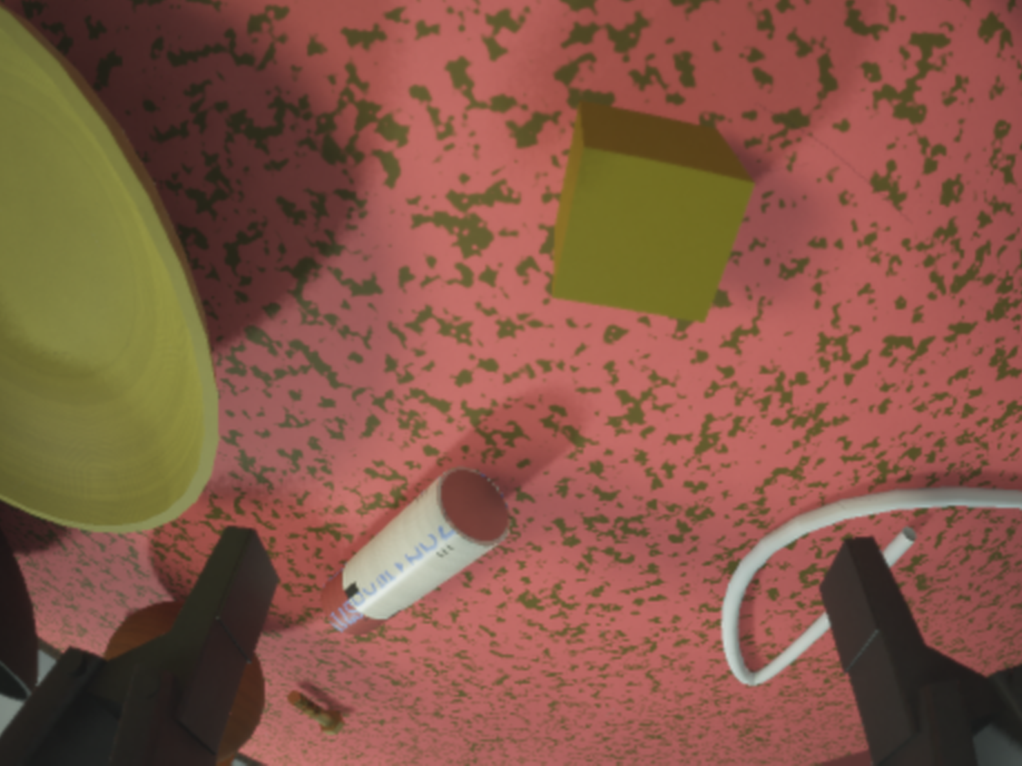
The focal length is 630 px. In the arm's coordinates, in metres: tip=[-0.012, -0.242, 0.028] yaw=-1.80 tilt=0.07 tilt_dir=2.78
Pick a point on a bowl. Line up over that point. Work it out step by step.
Bowl: pixel (7, 259)
Where the gripper would land: (554, 391)
Offset right in the picture: about -0.129 m
Offset up in the picture: about 0.040 m
Picture right, in the arm's axes = (cos(yaw), sin(yaw)) = (cos(-1.80), sin(-1.80)) = (-0.227, -0.974)
Picture up, in the arm's axes = (-sin(yaw), cos(yaw)) = (0.974, -0.227)
Move = offset right * picture right + offset up * picture up = -0.129 * (-0.227, -0.974) + 0.040 * (0.974, -0.227) = (0.068, 0.117) m
Target = tip + move = (-0.012, -0.242) + (0.068, 0.117) = (0.056, -0.125) m
Distance to move = sqrt(0.068^2 + 0.117^2) = 0.135 m
Already lined up (within 0.02 m)? 0.135 >= 0.02, so no
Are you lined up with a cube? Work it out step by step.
Cube: pixel (646, 212)
Where the gripper would land: (554, 391)
Offset right in the picture: about 0.012 m
Offset up in the picture: about 0.053 m
Picture right, in the arm's axes = (cos(yaw), sin(yaw)) = (cos(-1.80), sin(-1.80)) = (-0.227, -0.974)
Picture up, in the arm's axes = (-sin(yaw), cos(yaw)) = (0.974, -0.227)
Move = offset right * picture right + offset up * picture up = 0.012 * (-0.227, -0.974) + 0.053 * (0.974, -0.227) = (0.049, -0.024) m
Target = tip + move = (-0.012, -0.242) + (0.049, -0.024) = (0.037, -0.266) m
Distance to move = sqrt(0.049^2 + (-0.024)^2) = 0.055 m
Lined up (within 0.02 m)? 0.055 >= 0.02, so no
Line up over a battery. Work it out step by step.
Battery: pixel (417, 551)
Where the gripper would land: (554, 391)
Offset right in the picture: about -0.032 m
Offset up in the picture: about -0.034 m
Picture right, in the arm's axes = (cos(yaw), sin(yaw)) = (cos(-1.80), sin(-1.80)) = (-0.227, -0.974)
Picture up, in the arm's axes = (-sin(yaw), cos(yaw)) = (0.974, -0.227)
Move = offset right * picture right + offset up * picture up = -0.032 * (-0.227, -0.974) + (-0.034) * (0.974, -0.227) = (-0.026, 0.039) m
Target = tip + move = (-0.012, -0.242) + (-0.026, 0.039) = (-0.038, -0.203) m
Distance to move = sqrt((-0.026)^2 + 0.039^2) = 0.047 m
Already lined up (within 0.02 m)? 0.047 >= 0.02, so no
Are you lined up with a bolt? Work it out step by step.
Bolt: pixel (326, 715)
Where the gripper would land: (554, 391)
Offset right in the picture: about -0.113 m
Offset up in the picture: about -0.220 m
Picture right, in the arm's axes = (cos(yaw), sin(yaw)) = (cos(-1.80), sin(-1.80)) = (-0.227, -0.974)
Picture up, in the arm's axes = (-sin(yaw), cos(yaw)) = (0.974, -0.227)
Move = offset right * picture right + offset up * picture up = -0.113 * (-0.227, -0.974) + (-0.220) * (0.974, -0.227) = (-0.189, 0.160) m
Target = tip + move = (-0.012, -0.242) + (-0.189, 0.160) = (-0.201, -0.082) m
Distance to move = sqrt((-0.189)^2 + 0.160^2) = 0.248 m
Lined up (within 0.02 m)? 0.248 >= 0.02, so no
